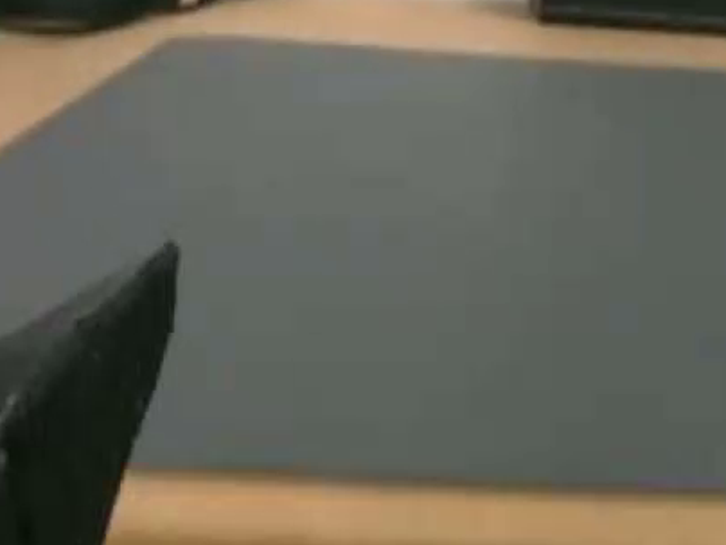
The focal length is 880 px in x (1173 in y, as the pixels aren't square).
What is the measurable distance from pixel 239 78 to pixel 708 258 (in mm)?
290

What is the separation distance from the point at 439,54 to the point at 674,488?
15.53 inches

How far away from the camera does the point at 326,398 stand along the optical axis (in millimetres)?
231

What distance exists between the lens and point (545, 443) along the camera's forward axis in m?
0.212

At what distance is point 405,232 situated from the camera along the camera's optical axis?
1.048 ft

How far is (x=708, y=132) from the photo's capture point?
1.395 ft

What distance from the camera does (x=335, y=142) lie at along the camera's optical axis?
0.410 meters

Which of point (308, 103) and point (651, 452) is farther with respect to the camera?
point (308, 103)

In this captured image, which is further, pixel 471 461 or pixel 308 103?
pixel 308 103

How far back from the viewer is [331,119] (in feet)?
1.438

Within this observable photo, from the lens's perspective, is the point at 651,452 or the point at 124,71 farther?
the point at 124,71

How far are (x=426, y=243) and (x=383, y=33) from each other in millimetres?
329

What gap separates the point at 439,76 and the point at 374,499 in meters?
0.333

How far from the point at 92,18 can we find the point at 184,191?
293 millimetres

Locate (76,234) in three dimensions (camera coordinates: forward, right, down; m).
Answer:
(0.318, -0.098, -0.010)

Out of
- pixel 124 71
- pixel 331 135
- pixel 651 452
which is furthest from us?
pixel 124 71

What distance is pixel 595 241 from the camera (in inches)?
12.28

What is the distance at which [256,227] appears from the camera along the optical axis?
1.057 feet

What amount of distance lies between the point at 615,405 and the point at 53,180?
244 mm

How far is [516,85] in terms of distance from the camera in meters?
0.492

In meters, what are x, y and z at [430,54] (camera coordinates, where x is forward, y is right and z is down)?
(0.564, 0.045, -0.105)

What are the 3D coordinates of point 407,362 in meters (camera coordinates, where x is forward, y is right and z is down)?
(0.246, 0.013, 0.019)

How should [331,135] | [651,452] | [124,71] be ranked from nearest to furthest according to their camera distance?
1. [651,452]
2. [331,135]
3. [124,71]
